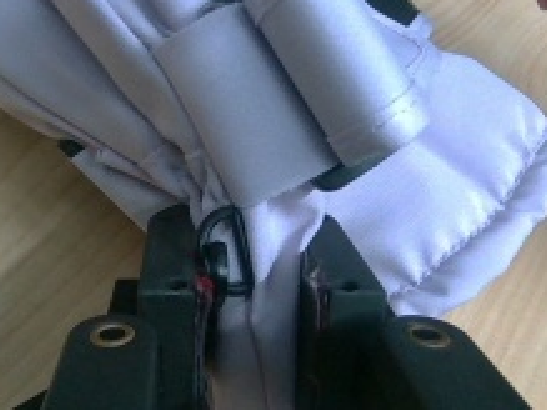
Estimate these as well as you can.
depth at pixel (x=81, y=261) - 0.14 metres.
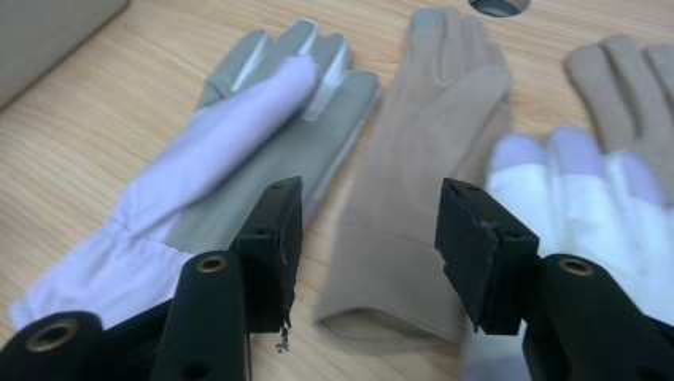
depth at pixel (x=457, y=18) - 0.25 metres.
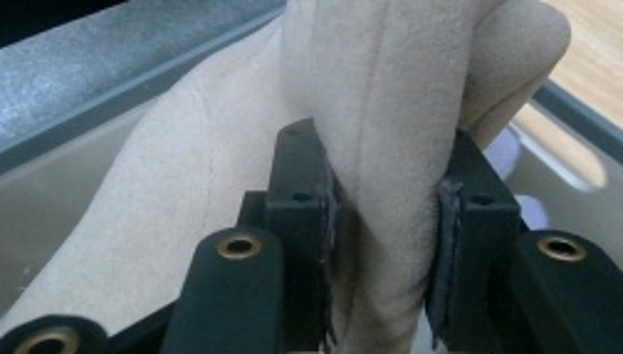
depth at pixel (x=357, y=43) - 0.08 metres.
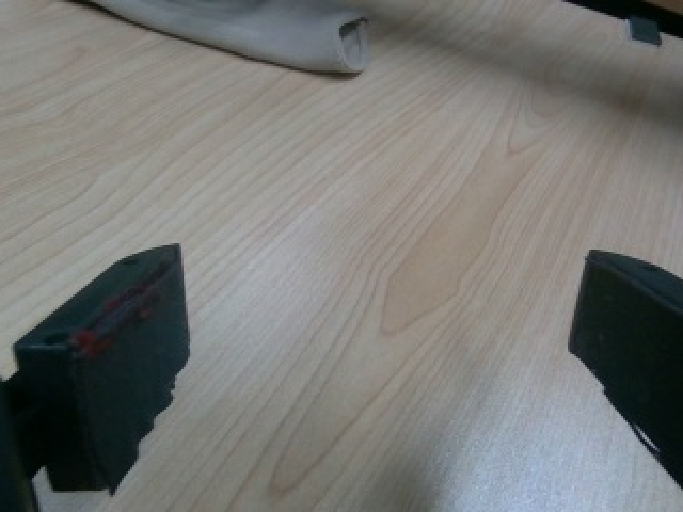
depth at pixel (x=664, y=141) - 0.25 metres.
